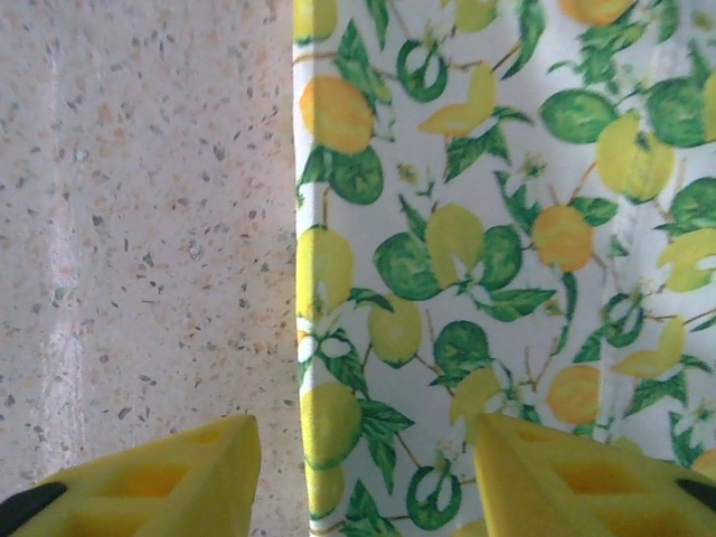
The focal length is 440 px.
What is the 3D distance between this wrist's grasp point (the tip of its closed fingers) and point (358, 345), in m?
0.039

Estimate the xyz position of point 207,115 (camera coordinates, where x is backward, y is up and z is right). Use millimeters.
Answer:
(-129, 46, -45)

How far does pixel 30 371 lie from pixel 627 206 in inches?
7.61

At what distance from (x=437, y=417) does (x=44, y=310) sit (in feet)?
0.394

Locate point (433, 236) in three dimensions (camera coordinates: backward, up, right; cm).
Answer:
(-13.7, 1.1, 2.3)

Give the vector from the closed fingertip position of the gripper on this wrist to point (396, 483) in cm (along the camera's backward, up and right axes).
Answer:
(-4.1, -3.0, 1.0)

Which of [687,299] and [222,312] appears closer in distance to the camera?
[222,312]

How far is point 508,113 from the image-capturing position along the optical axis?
0.142 meters

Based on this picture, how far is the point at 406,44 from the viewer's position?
0.132 meters

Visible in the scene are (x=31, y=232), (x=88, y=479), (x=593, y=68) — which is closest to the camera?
(x=88, y=479)

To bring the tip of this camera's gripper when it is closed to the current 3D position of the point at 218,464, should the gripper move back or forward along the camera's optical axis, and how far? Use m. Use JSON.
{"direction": "back", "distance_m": 0.022}

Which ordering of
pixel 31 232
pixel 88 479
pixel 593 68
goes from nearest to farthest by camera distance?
pixel 88 479 → pixel 31 232 → pixel 593 68

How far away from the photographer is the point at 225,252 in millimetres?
131

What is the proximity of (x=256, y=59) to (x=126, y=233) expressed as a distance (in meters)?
0.064

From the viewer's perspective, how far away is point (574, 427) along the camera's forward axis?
0.152 meters

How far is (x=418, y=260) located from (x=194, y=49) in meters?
0.091

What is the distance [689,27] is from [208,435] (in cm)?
18.3

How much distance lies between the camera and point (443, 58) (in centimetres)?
13.6

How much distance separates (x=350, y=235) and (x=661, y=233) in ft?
0.363

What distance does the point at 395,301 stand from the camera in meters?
0.134

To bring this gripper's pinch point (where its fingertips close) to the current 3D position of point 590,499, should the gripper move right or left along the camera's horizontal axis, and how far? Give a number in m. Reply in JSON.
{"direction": "right", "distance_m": 0.030}

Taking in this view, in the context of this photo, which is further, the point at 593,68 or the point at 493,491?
the point at 593,68

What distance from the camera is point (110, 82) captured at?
123 millimetres

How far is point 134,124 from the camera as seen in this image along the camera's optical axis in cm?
12.4

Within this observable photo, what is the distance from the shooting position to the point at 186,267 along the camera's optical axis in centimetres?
12.9

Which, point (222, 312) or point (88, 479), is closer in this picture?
point (88, 479)

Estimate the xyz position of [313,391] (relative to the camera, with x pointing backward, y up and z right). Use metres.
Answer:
(-0.124, -0.033, -0.013)
